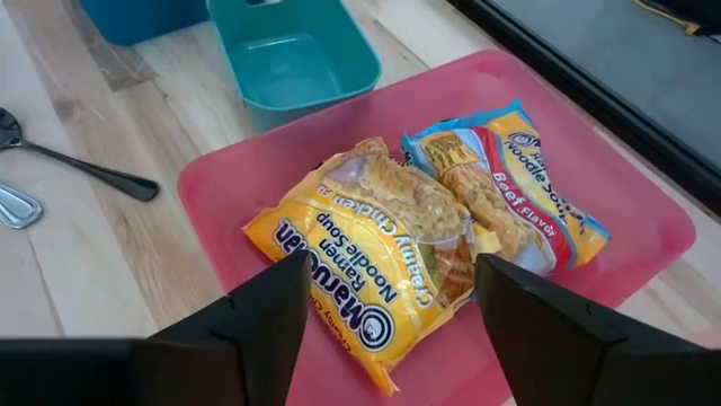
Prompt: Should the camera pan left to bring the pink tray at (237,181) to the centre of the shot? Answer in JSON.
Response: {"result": "yes"}

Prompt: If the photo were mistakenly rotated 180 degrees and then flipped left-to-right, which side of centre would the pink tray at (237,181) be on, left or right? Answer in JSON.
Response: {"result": "left"}

